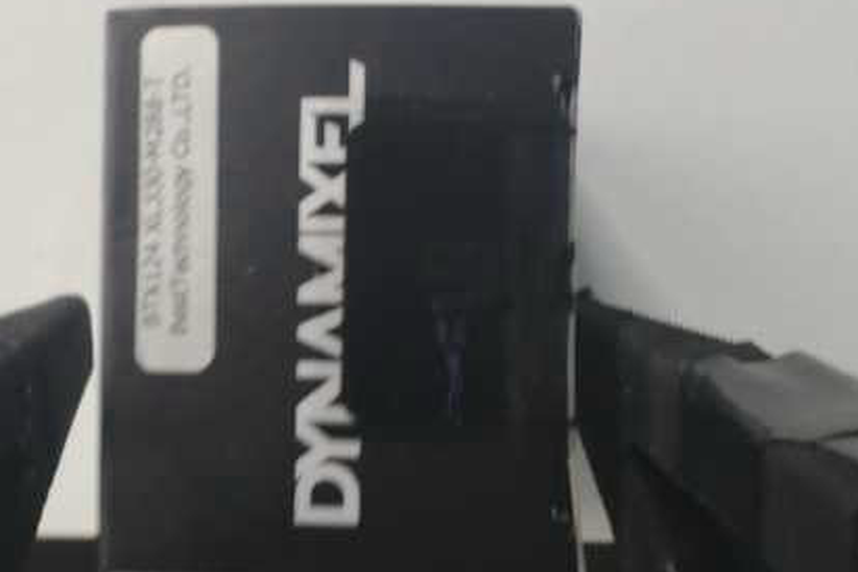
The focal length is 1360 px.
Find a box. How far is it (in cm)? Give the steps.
Position in the image: (232, 401)
Edge pixels: (105, 298), (573, 298)
Apparent size = 573 − 105 = 468 px
Actual size ≈ 4.8 cm
Distance = focal length × actual size / apparent size = 1360 × 4.8 / 468 = 13.9 cm
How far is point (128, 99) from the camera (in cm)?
13.3
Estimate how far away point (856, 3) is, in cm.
18.7
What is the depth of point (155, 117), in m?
0.132
